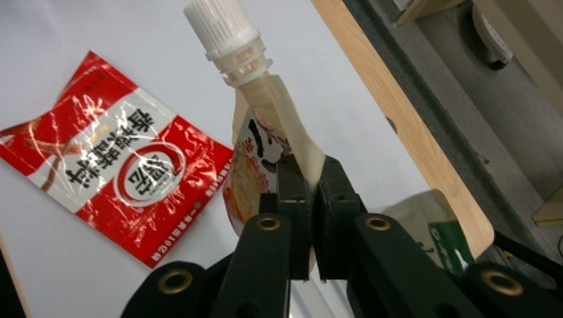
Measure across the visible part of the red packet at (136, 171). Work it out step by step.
Real span ≈ 18.9 cm
Edges: (51, 110), (197, 214)
Span in pixels = √((197 - 51)² + (214 - 110)²) = 179 px
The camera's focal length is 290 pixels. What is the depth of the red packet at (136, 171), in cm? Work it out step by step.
Distance = focal length × real span / span in pixels = 290 × 18.9 / 179 = 30.6 cm
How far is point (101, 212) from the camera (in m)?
0.30
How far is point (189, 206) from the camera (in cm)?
32.1
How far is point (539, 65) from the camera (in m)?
1.09
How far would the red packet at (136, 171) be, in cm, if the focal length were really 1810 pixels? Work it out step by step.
Distance = focal length × real span / span in pixels = 1810 × 18.9 / 179 = 191.1 cm
